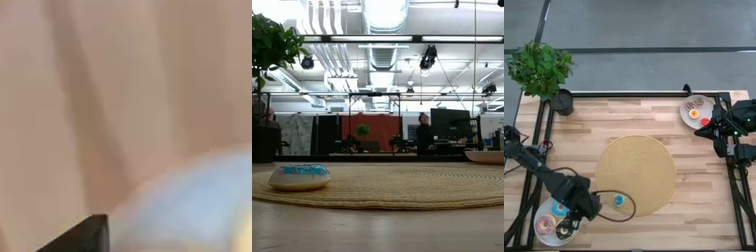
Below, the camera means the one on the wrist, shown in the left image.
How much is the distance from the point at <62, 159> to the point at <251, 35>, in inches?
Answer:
About 4.1 in
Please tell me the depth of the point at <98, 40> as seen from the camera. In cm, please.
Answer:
About 19.4 cm
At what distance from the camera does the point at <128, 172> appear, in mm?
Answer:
About 211 mm
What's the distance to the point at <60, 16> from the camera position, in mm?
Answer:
About 190 mm
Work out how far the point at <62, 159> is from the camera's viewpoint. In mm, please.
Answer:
About 207 mm
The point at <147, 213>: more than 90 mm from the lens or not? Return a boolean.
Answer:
True
